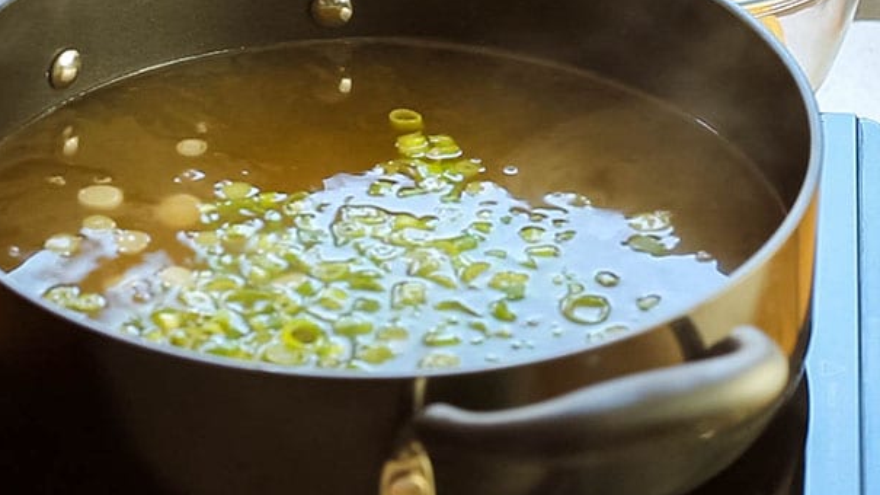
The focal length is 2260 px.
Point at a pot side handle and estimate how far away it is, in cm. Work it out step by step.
Pixel: (626, 408)
Endpoints: (428, 446), (789, 373)
Apparent size = sqrt((789 - 428)**2 + (446 - 373)**2) = 368 px
Real size ~ 8.9 cm
Distance from the camera = focal length * real size / apparent size = 2260 * 8.9 / 368 = 54.7 cm
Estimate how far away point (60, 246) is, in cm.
71.0
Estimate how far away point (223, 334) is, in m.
0.652
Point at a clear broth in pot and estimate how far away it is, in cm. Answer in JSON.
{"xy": [365, 204], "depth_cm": 72.5}
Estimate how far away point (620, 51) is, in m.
0.783
